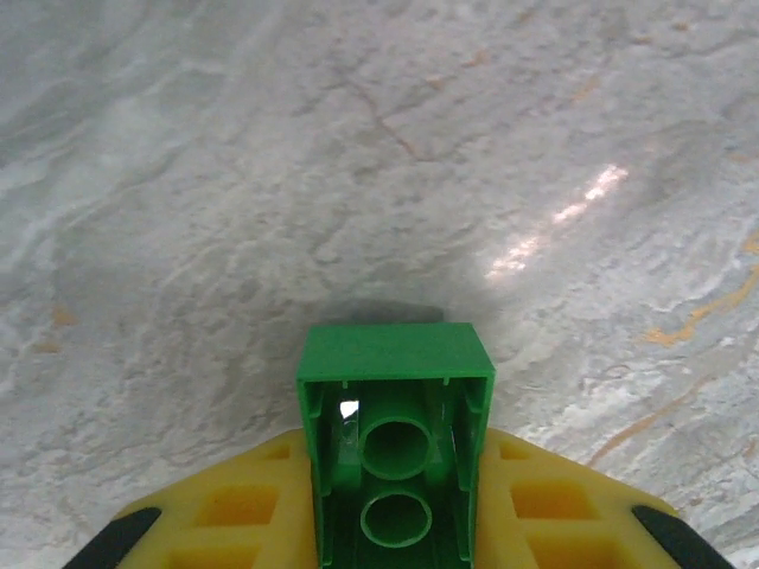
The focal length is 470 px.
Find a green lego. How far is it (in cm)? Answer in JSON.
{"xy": [394, 396], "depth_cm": 7.8}
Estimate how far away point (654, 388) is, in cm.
10.5
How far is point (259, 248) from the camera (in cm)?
8.9
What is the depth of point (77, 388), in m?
0.096
